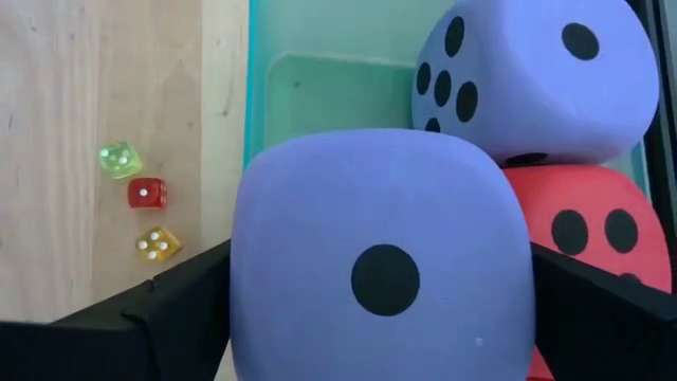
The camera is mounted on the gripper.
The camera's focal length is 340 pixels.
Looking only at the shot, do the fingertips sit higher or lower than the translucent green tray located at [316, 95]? lower
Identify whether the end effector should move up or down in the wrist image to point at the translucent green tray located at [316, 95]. up
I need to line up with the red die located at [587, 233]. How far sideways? 7.9 cm right
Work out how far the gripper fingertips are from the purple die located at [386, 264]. 3.0 cm
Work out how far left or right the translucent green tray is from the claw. 2.5 cm left
